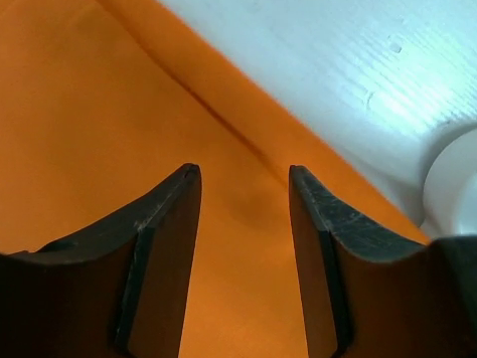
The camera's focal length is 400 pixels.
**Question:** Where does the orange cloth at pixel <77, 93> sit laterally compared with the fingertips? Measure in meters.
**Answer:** 0.072 m to the left.

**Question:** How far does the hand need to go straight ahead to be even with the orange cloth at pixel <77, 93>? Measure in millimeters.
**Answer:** Roughly 37 mm.

